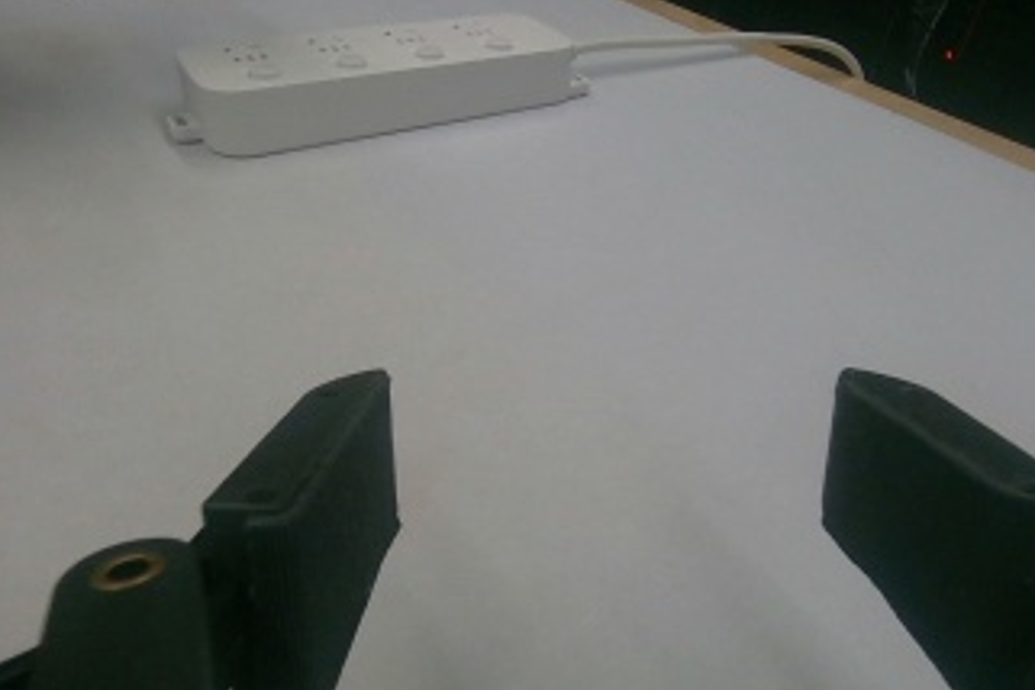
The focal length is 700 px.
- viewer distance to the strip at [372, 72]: 33.3 cm
